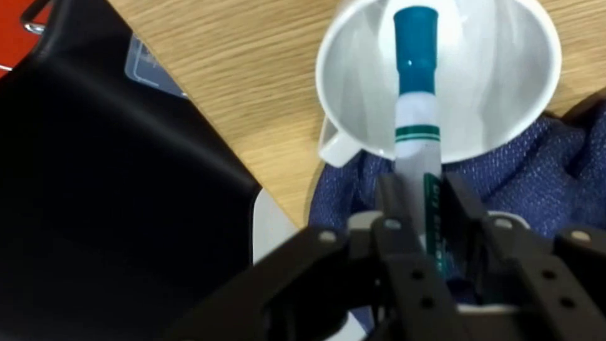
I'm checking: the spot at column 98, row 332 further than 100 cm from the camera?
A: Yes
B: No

B

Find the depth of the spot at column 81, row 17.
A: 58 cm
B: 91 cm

A

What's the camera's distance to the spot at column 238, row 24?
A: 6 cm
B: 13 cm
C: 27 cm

C

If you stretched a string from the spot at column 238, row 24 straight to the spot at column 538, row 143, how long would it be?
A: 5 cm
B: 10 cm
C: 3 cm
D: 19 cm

D

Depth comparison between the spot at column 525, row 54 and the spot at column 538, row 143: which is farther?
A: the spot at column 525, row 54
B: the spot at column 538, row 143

B

